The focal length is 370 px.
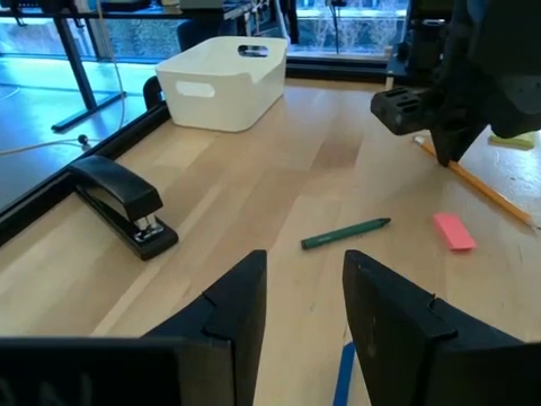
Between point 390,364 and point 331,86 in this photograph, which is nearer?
point 390,364

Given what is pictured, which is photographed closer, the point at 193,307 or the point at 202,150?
the point at 193,307

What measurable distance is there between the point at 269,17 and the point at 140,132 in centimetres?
223.9

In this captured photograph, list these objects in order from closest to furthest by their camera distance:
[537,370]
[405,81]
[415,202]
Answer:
[537,370] < [415,202] < [405,81]

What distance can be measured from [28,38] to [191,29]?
2433 mm

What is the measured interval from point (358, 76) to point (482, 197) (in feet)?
1.205

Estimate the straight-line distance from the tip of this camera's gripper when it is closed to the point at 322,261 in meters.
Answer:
0.196

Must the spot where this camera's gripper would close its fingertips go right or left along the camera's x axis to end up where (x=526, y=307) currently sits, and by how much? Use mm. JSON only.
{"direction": "right", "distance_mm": 170}

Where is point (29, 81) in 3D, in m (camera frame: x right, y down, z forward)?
(-2.299, -1.158, 3.493)

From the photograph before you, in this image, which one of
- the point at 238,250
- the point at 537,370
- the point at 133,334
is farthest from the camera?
the point at 238,250

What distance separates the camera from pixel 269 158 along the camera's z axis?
44.4cm

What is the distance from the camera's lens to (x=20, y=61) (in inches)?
160.19

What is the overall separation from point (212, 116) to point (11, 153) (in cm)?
246.5

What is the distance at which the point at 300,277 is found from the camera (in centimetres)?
28.7

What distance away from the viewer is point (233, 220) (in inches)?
13.79

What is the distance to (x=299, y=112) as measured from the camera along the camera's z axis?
557 millimetres

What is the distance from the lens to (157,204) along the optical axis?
0.303 meters

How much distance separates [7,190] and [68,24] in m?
1.275

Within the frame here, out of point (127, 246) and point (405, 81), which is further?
point (405, 81)

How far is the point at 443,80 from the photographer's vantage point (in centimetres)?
32.8

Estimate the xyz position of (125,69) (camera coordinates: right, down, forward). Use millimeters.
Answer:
(-1463, -1349, 3698)

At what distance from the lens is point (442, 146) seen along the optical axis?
38.6 cm

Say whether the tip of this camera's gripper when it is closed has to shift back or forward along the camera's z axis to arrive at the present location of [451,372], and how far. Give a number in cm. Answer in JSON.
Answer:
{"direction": "back", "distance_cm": 5.8}

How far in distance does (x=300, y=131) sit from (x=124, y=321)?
335 millimetres

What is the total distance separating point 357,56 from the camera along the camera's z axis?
0.712 m

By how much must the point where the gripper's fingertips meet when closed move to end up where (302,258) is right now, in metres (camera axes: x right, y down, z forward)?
(0.015, 0.026, 0.195)

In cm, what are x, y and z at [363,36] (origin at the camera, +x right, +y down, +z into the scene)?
(73.6, -131.7, 288.2)
